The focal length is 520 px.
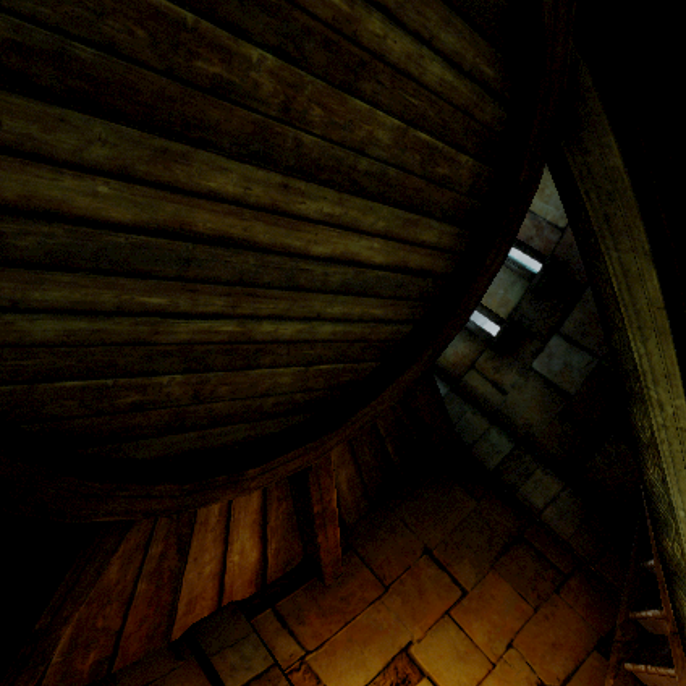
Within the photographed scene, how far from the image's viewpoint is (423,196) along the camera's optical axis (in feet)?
10.4

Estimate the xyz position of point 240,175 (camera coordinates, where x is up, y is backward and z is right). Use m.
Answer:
(0.70, -2.38, -0.42)

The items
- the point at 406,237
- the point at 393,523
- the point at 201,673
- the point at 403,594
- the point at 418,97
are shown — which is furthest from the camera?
the point at 393,523

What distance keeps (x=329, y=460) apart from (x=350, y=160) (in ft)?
7.15

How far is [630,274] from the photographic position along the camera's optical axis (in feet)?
10.5

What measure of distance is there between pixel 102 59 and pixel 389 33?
1.22 m

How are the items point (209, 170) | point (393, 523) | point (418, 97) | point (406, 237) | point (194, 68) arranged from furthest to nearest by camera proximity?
1. point (393, 523)
2. point (406, 237)
3. point (418, 97)
4. point (209, 170)
5. point (194, 68)

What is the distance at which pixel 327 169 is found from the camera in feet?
8.67

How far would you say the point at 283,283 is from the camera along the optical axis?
2879 mm

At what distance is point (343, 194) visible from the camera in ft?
9.17

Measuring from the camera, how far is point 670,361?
311cm

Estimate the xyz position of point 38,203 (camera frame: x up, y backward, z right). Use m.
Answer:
(0.47, -1.98, -1.03)

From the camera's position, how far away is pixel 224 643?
4.82m

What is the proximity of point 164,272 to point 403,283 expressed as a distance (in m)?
1.64

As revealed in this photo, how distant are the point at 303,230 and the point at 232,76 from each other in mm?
783

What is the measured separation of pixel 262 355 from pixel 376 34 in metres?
1.68

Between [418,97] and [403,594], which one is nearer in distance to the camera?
[418,97]

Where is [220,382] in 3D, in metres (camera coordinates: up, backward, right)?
(-0.24, -2.99, -0.67)

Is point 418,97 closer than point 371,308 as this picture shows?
Yes

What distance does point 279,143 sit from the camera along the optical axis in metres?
2.41

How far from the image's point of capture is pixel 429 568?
5519 millimetres

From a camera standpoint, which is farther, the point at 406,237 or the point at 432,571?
the point at 432,571

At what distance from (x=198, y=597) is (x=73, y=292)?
3.57 meters
